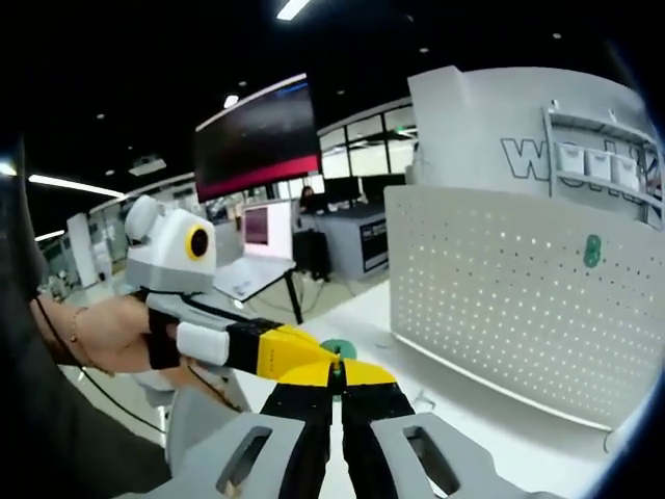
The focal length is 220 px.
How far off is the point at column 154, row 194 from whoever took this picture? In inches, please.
156.9 inches
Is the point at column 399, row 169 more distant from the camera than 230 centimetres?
yes
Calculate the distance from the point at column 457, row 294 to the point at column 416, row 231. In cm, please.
14.2 centimetres
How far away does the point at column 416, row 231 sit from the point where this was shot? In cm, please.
39.3 centimetres
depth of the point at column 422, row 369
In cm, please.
41.3 centimetres
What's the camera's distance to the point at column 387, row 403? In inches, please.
2.6 inches
